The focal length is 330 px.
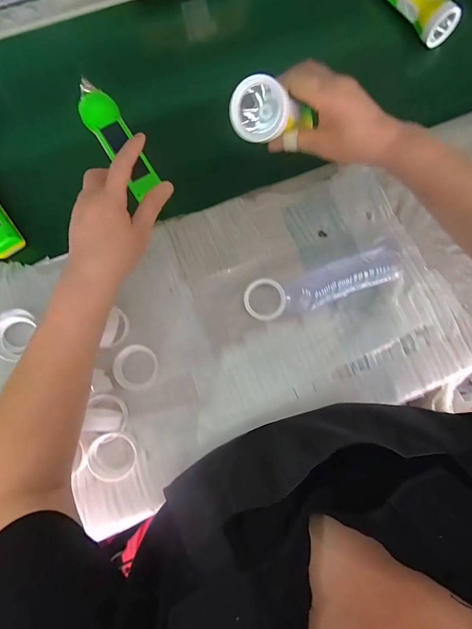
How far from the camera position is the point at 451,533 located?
6.57 inches

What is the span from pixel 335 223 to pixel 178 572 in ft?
1.352

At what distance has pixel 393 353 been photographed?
1.367ft

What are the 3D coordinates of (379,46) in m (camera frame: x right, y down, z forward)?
(0.233, -0.434, 0.516)

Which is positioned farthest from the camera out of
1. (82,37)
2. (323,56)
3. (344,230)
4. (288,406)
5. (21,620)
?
(323,56)

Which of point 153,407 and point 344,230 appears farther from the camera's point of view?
point 344,230

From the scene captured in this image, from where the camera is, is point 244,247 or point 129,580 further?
point 244,247

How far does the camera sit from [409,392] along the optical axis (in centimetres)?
40.7

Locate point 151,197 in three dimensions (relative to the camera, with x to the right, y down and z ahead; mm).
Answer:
(-86, -121, 340)

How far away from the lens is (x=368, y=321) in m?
0.428

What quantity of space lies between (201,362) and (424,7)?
0.569 m

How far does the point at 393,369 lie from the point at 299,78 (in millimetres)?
342

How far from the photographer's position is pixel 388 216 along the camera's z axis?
448 millimetres

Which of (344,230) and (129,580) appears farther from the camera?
(344,230)

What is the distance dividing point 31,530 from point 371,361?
0.374m

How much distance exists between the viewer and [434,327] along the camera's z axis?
42.1 centimetres

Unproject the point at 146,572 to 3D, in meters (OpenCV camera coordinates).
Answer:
(-0.055, 0.159, 0.209)

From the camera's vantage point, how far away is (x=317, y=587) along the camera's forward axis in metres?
0.184

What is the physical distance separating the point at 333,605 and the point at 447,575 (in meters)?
0.059

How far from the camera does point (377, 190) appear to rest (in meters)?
0.454

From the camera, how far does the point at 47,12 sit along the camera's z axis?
488 millimetres

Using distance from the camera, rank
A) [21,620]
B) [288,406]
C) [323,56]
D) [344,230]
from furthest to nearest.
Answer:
[323,56] → [344,230] → [288,406] → [21,620]

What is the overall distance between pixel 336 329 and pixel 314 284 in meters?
0.065
